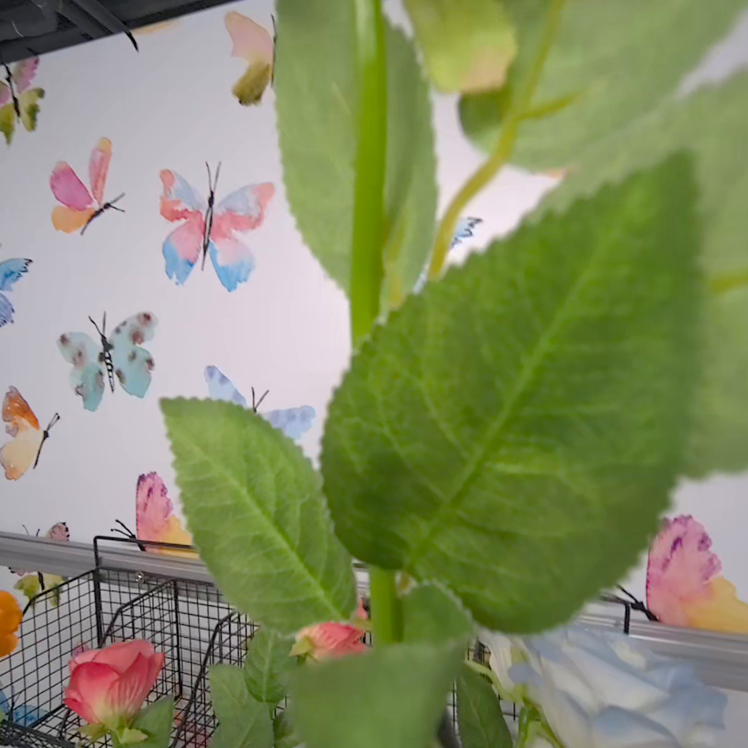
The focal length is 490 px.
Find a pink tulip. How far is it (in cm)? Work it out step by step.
Pixel: (112, 673)
Opposite edges: (71, 659), (147, 697)
Apparent size = √((147 − 71)² + (697 − 659)²) = 85 px
Actual size ≈ 6.3 cm
Depth = focal length × actual size ÷ apparent size = 490 × 6.3 ÷ 85 = 36.3 cm
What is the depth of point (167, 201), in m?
0.54
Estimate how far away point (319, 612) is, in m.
0.10
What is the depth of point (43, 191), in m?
0.58
